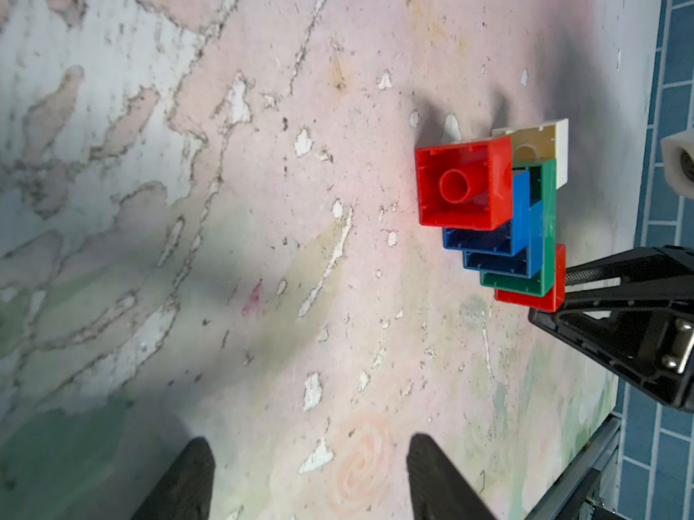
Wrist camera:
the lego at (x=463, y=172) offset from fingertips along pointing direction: 0.071 m
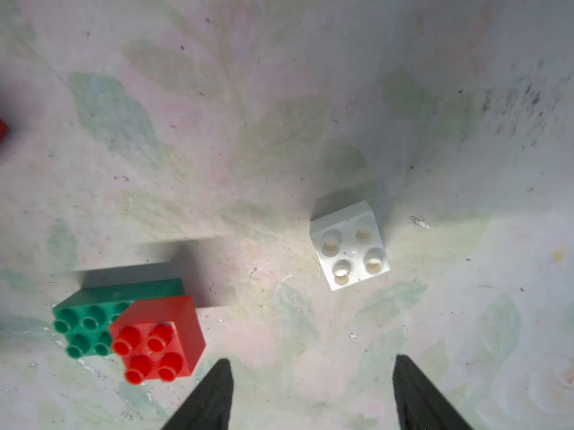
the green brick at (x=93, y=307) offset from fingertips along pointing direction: 0.042 m
